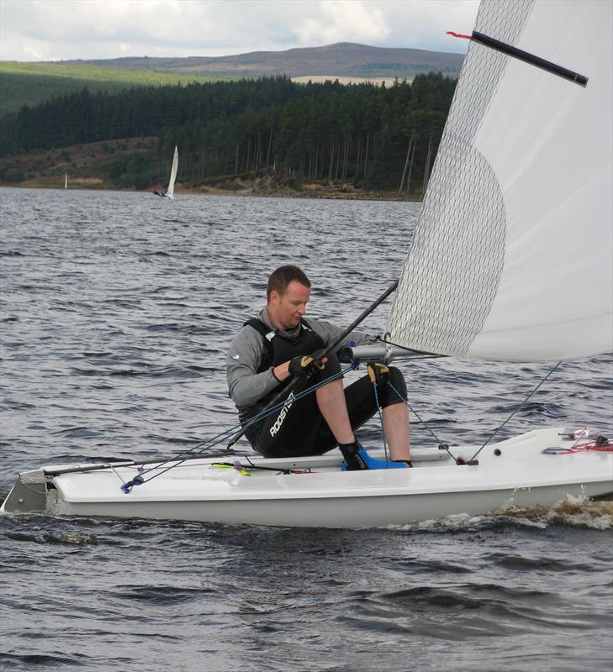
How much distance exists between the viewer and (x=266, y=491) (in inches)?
530

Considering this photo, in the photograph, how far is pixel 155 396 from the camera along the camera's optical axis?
22609mm

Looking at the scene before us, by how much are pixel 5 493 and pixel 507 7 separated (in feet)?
19.2

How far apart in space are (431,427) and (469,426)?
1.24 ft

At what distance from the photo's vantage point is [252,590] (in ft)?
38.4

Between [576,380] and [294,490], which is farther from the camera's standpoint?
[576,380]

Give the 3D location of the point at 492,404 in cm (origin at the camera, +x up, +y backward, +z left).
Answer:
(-73, -2212, -198)

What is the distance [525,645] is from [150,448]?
870 centimetres

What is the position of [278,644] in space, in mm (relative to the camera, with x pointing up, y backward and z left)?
(-1530, -10289, 137)

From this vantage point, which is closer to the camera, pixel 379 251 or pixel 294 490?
pixel 294 490

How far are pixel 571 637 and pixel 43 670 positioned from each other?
2.53 m

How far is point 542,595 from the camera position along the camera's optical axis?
11187mm

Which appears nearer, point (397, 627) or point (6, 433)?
point (397, 627)

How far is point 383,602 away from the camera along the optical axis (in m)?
11.2

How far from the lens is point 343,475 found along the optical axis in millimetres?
13719

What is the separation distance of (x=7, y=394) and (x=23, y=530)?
8754 millimetres

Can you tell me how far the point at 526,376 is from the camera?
25.5 m

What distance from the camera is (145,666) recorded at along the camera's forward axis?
9867 mm

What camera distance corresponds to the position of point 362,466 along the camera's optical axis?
13984mm

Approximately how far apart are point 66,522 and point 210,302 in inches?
1025

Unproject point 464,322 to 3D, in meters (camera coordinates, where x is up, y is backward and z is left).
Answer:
(0.08, -13.07, -0.99)

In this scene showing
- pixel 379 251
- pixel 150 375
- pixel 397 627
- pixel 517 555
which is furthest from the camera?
pixel 379 251

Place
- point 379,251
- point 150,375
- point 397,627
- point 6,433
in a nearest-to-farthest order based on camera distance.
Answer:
point 397,627, point 6,433, point 150,375, point 379,251
